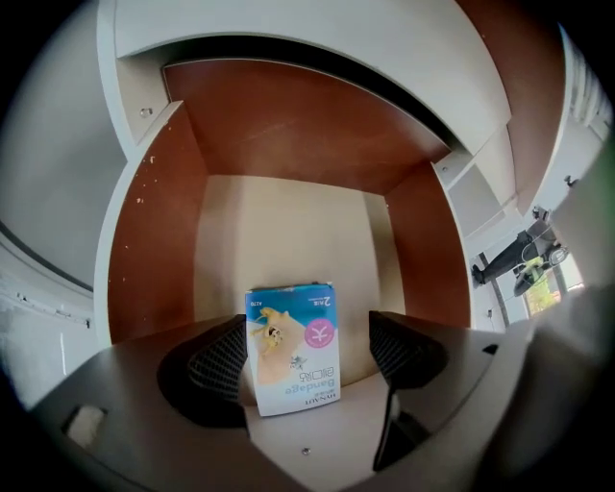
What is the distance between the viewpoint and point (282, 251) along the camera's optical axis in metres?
0.166

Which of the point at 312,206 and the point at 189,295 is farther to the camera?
the point at 312,206

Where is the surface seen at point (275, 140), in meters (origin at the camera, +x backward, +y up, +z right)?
(-0.126, 0.104, -0.035)

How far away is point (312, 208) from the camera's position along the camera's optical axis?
19.2cm

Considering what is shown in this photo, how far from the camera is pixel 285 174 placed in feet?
0.575

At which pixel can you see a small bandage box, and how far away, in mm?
(293, 349), 124 mm

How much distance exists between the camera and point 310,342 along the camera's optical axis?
0.130 metres

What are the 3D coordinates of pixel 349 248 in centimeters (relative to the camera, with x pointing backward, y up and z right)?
(-19.1, -0.5, 5.2)

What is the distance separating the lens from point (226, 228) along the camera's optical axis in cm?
15.3

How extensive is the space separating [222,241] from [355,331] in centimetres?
19.0

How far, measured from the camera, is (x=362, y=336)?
0.162m

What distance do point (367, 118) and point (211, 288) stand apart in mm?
225

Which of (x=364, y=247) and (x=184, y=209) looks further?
(x=364, y=247)

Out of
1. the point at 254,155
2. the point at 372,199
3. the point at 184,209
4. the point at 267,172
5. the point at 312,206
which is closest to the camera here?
the point at 184,209

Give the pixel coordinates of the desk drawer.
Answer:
(145, 251)

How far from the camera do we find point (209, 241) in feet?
0.473

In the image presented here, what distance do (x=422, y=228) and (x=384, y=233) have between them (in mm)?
58

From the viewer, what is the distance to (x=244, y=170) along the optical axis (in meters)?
0.159

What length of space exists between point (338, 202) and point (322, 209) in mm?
29
